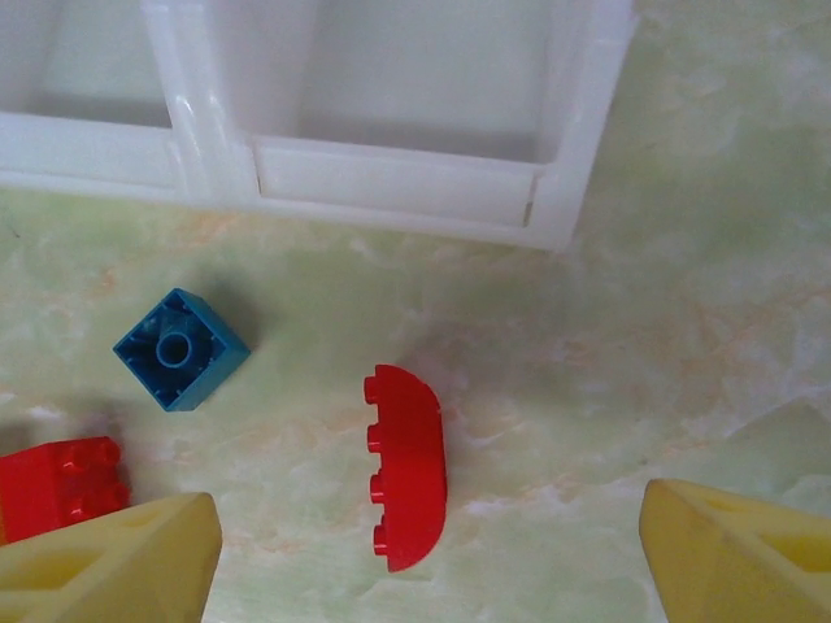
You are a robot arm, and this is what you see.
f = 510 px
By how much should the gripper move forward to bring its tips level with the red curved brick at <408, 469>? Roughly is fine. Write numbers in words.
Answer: Five centimetres.
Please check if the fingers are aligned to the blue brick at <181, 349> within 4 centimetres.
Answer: No.
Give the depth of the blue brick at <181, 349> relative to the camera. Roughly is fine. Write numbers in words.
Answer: Nineteen centimetres.
